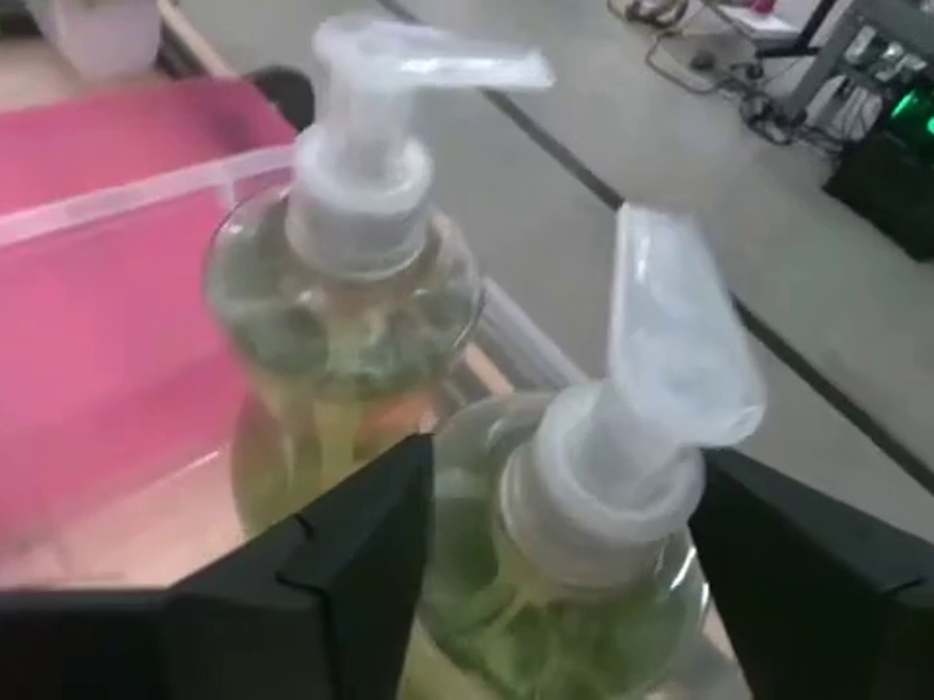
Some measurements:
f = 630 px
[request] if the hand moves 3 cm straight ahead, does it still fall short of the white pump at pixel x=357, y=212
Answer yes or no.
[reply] No.
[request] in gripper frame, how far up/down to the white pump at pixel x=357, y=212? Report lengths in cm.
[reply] 4.1 cm up.
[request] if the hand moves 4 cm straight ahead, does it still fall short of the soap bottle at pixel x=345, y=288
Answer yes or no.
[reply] No.
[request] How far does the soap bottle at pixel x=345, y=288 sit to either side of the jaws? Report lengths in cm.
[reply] 3.9 cm left.
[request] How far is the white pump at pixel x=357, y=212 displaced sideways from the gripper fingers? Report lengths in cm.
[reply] 3.5 cm left.
